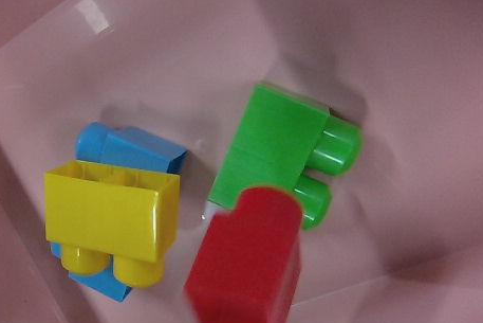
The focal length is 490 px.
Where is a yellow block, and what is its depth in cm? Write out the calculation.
Location: (105, 209)
Endpoints: (45, 214), (175, 233)
Size in pixels = √((175 − 45)² + (233 − 214)²) = 131 px
True size ≈ 6.7 cm
Depth = focal length × true size / size in pixels = 490 × 6.7 / 131 = 25.1 cm
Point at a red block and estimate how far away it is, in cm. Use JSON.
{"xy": [241, 283], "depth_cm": 19.5}
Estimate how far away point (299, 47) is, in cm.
25.1
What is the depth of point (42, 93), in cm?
30.1
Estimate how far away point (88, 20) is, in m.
0.279
